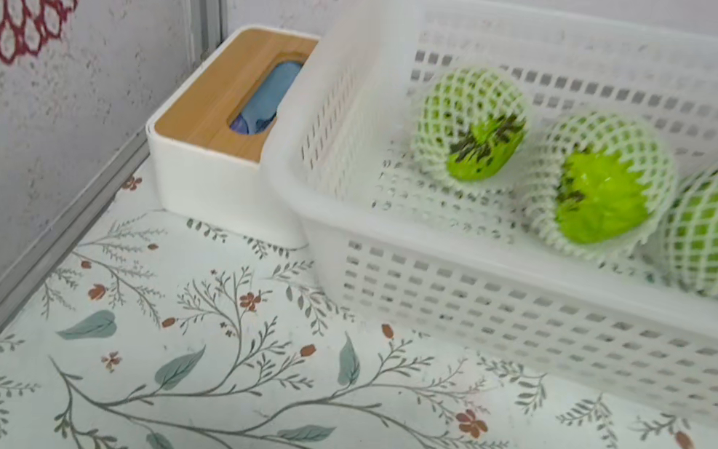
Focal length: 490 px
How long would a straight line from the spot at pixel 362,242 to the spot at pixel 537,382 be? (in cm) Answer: roughly 13.3 cm
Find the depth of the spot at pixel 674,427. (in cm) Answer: I'd say 27.7 cm.
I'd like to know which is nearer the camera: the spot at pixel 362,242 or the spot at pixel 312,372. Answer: That's the spot at pixel 362,242.
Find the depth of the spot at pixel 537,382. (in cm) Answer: 28.5 cm, roughly.
